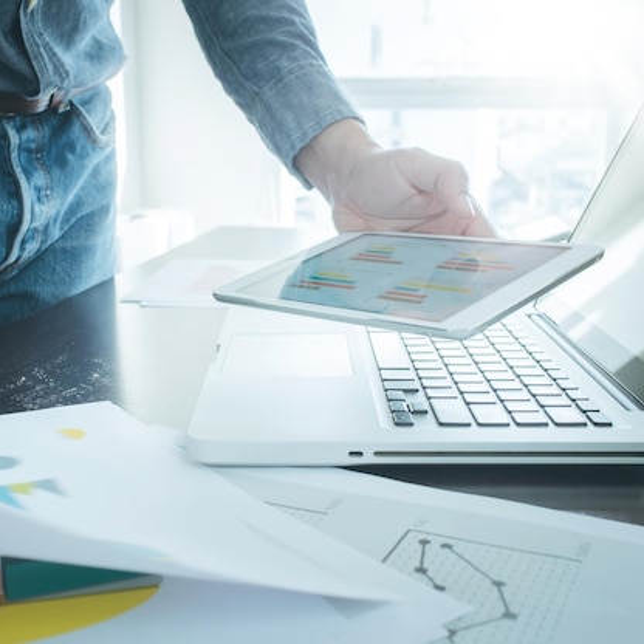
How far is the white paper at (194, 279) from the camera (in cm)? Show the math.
Opposite edges: (122, 300), (266, 263)
Actual size ≈ 16.6 cm
Size in pixels = √((266 − 122)² + (300 − 263)²) = 149 px
Focal length ≈ 840 px
Distance from the camera = focal length × actual size ÷ size in pixels = 840 × 16.6 ÷ 149 = 93.6 cm
